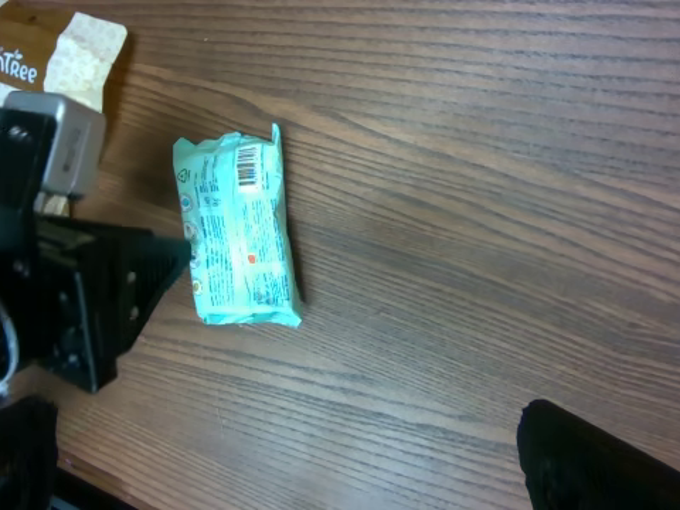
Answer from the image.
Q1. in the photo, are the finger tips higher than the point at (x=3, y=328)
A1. no

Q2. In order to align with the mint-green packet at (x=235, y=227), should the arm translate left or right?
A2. left

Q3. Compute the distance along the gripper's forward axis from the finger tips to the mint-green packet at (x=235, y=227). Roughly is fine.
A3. 8 inches

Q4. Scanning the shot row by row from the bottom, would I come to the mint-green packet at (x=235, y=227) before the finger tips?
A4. no

